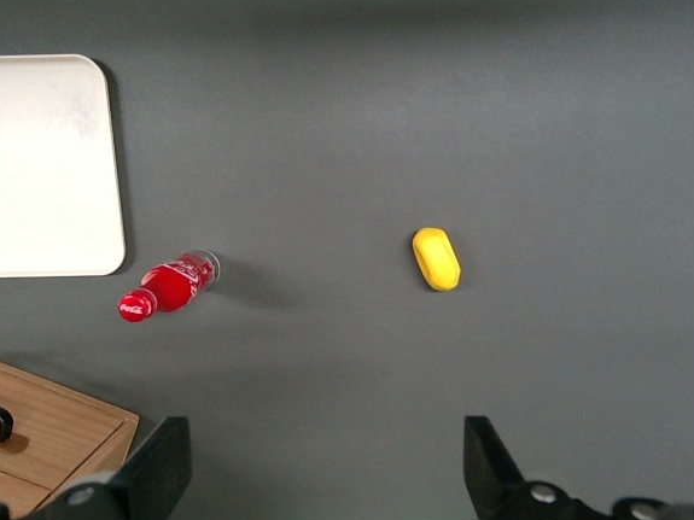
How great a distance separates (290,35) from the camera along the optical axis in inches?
21.67

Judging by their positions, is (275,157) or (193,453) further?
(193,453)

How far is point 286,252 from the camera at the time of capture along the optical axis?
595 millimetres

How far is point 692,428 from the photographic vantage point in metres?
0.635

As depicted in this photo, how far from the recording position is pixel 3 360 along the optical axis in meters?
0.624

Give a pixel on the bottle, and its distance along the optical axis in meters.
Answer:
[167, 285], 0.470 meters

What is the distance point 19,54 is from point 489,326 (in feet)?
2.194

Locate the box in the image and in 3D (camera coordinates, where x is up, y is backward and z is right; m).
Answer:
(31, 440), at (-0.205, -0.521, -0.356)

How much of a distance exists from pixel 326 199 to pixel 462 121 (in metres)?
0.192

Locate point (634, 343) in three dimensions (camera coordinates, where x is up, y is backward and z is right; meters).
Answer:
(-0.112, -0.613, 0.385)

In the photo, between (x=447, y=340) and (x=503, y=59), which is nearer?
(x=503, y=59)

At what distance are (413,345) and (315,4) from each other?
0.437 meters

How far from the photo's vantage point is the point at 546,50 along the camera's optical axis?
55.1cm

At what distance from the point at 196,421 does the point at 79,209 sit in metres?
0.320

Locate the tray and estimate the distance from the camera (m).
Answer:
[31, 169], 0.580 m

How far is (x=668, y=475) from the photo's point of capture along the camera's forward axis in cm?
64.8

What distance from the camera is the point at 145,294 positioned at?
432 millimetres

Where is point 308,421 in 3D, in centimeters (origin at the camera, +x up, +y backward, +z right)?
(-22.2, -63.6, -5.3)

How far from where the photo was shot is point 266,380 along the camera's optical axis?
2.053 feet
